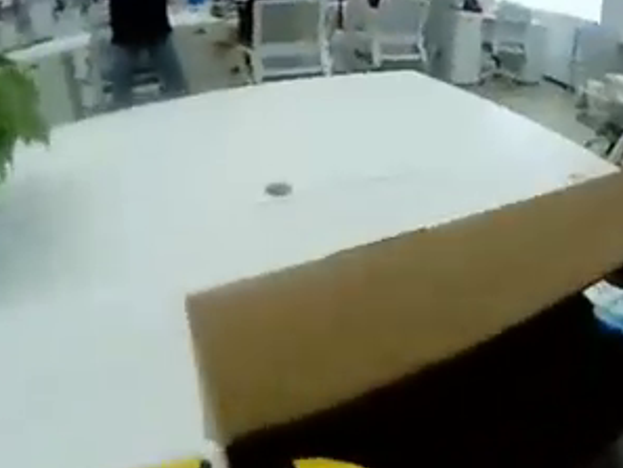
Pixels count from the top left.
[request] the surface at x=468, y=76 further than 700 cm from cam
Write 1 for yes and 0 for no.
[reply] 0
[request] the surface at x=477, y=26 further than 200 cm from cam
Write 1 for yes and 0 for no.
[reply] 1
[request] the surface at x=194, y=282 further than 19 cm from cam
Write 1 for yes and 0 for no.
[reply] 1
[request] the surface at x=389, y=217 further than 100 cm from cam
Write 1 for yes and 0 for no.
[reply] 0
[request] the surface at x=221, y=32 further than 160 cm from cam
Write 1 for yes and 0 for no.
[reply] 1
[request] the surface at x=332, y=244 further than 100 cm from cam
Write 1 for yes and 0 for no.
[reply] 0
